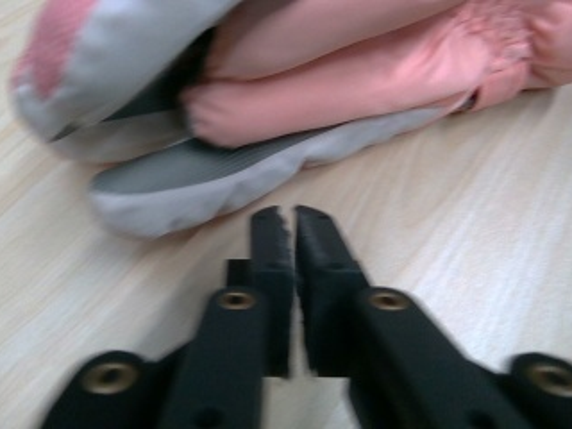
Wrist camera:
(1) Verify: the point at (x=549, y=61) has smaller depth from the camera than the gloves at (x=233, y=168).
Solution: Nope
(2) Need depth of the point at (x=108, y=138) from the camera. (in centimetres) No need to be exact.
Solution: 12 centimetres
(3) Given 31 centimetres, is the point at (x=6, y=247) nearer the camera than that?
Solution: Yep
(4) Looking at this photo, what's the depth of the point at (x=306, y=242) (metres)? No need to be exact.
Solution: 0.09 metres
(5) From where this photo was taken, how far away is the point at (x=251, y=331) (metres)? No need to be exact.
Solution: 0.06 metres
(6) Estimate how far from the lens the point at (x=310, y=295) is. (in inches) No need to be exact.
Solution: 3 inches
